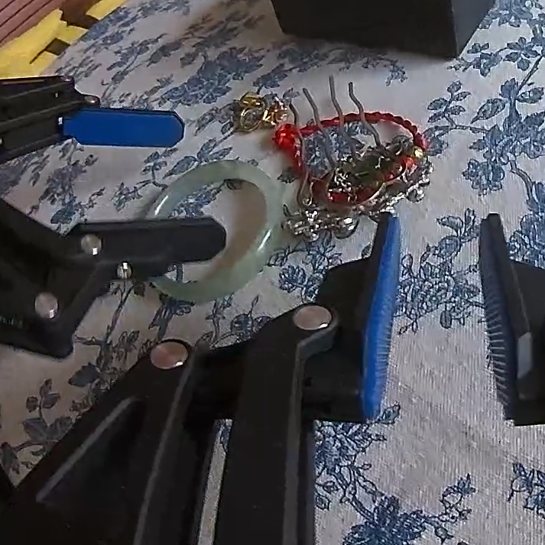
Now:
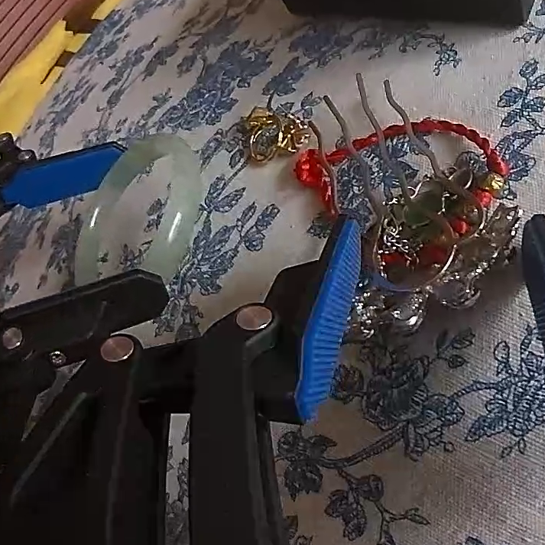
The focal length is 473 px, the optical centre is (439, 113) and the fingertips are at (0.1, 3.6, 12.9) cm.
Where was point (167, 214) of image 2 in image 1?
[164, 163]
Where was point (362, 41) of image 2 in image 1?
[336, 57]
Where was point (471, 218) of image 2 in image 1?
[396, 172]
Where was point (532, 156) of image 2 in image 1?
[446, 141]
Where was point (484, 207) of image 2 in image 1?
[407, 167]
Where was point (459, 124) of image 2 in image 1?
[398, 117]
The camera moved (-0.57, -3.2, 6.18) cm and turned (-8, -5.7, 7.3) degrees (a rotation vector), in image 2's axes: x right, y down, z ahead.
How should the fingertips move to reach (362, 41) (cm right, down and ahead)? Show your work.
In image 1: (336, 57)
Lens distortion: small
With the camera's turn undone = (336, 57) rotated by (8, 5.7, -7.3) degrees = (372, 1)
Disparity in y = 1 - 41 = -40 px
Pixels from centre = 1 - 113 = -112 px
Depth = (focal length * move down - pixels from centre * move ahead) / disparity = (473 * (-3.2) - (-112) * 6.18) / (-40) = (-1513.6 - (-692.16)) / (-40) = -821.44 / (-40) = 20.5 cm
Right of the camera = (x - centre x) * depth / focal length = (362 - 439) * 20.5 / 473 = -3.3 cm
Down from the camera = (y - centre y) * depth / focal length = (41 - 113) * 20.5 / 473 = -3.1 cm
Offset = (right, down, depth) - fingertips = (-3.3, -3.1, 20.5) - (0.1, 3.6, 12.9) = (-3.4, -6.7, 7.6) cm
Would closing now pinch that exact spot? no
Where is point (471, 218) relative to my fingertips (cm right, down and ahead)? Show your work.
In image 1: (396, 172)
Lens distortion: small
With the camera's turn undone = (396, 172) rotated by (8, 5.7, -7.3) degrees = (447, 108)
Disparity in y = 108 - 218 = -110 px
Pixels from centre = 108 - 113 = -5 px
Depth = (focal length * move down - pixels from centre * move ahead) / disparity = (473 * (-3.2) - (-5) * 6.18) / (-110) = (-1513.6 - (-30.9)) / (-110) = -1482.7 / (-110) = 13.5 cm
Right of the camera = (x - centre x) * depth / focal length = (471 - 439) * 13.5 / 473 = 0.9 cm
Down from the camera = (y - centre y) * depth / focal length = (218 - 113) * 13.5 / 473 = 3.0 cm
Offset = (right, down, depth) - fingertips = (0.9, 3.0, 13.5) - (0.1, 3.6, 12.9) = (0.8, -0.6, 0.6) cm
Would closing now pinch that exact spot? maybe
